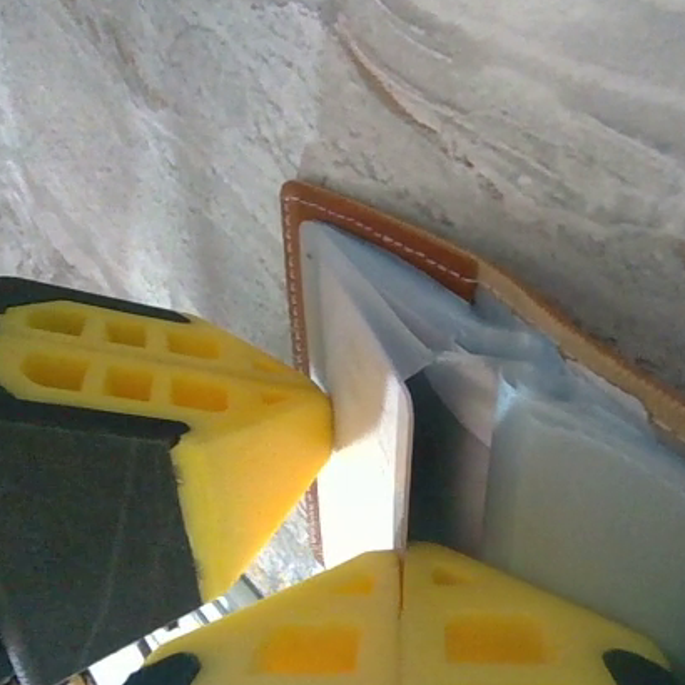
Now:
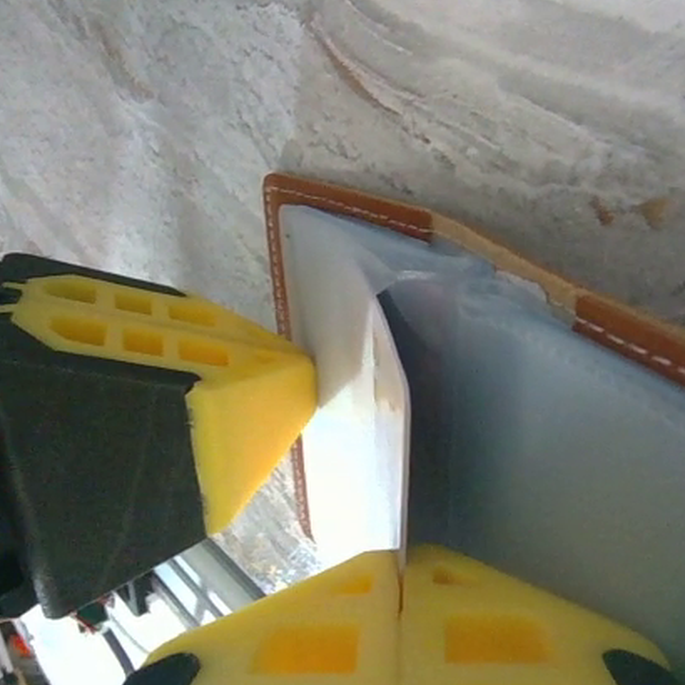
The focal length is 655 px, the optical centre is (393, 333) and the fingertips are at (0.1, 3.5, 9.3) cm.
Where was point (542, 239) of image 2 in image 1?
[611, 290]
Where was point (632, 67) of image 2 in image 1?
out of view
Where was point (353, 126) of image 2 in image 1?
[383, 144]
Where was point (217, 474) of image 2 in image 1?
[212, 536]
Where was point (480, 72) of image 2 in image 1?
[536, 85]
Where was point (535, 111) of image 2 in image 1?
[606, 134]
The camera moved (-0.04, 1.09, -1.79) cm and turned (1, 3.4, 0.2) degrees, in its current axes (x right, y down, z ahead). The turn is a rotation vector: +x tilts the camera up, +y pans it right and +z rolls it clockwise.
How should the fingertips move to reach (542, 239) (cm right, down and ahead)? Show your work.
In image 1: (611, 290)
Lens distortion: small
Without the rotation = (611, 290) rotated by (-1, -3.4, -0.2) degrees = (568, 301)
Disparity in y = 301 − 239 = 62 px
Pixels from centre = 301 − 333 = -32 px
Depth = (focal length × move down − pixels from centre × move ahead) / disparity = (655 × 1.09 − (-32) × (-1.79)) / 62 = (713.95 − 57.28) / 62 = 656.67 / 62 = 10.6 cm
Right of the camera = (x − centre x) × depth / focal length = (542 − 393) × 10.6 / 655 = 2.4 cm
Down from the camera = (y − centre y) × depth / focal length = (239 − 333) × 10.6 / 655 = -1.5 cm
Offset = (right, down, depth) − fingertips = (2.4, -1.5, 10.6) − (0.1, 3.5, 9.3) = (2.3, -5.0, 1.3) cm
Between the fingers? no
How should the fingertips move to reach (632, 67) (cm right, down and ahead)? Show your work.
In image 1: out of view, so can't triangulate
Depth ≈ 8.7 cm
Right of the camera = (x − centre x) × depth / focal length = (632 − 393) × 8.7 / 655 = 3.2 cm
Down from the camera = (y − centre y) × depth / focal length = (67 − 333) × 8.7 / 655 = -3.5 cm
Offset = (right, down, depth) − fingertips = (3.2, -3.5, 8.7) − (0.1, 3.5, 9.3) = (3.1, -7.0, -0.6) cm
Between the fingers? no
